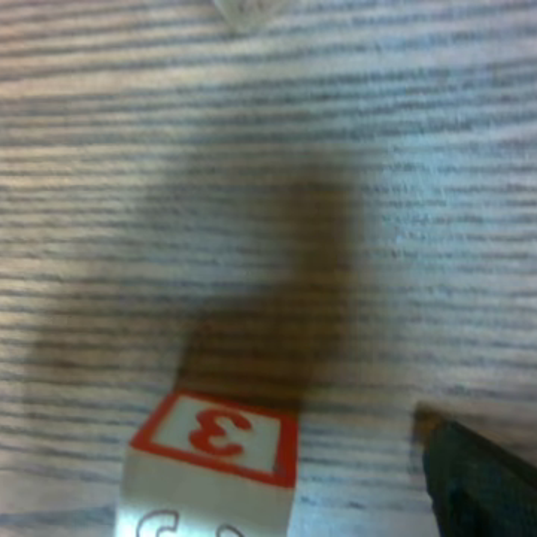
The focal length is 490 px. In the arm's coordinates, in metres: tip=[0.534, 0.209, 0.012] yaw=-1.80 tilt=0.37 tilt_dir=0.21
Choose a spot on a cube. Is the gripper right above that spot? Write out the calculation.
Cube: at (209, 478)
Where the gripper would land: (209, 444)
Offset right in the image ≈ 0.002 m
Offset up in the image ≈ 0.000 m
Image right, in the arm's axes = (cos(yaw), sin(yaw)) = (cos(-1.80), sin(-1.80)) = (-0.227, -0.974)
Image up, in the arm's axes = (-sin(yaw), cos(yaw)) = (0.974, -0.227)
Move = offset right × image right + offset up × image up = 0.002 × (-0.227, -0.974) + 0.000 × (0.974, -0.227) = (0.000, -0.002) m
Goal = tip + move = (0.534, 0.209) + (0.000, -0.002) = (0.534, 0.207) m
Distance to move = √(0.000² + (-0.002)²) = 0.002 m
Lined up (within 0.02 m)? 0.002 < 0.02, so yes
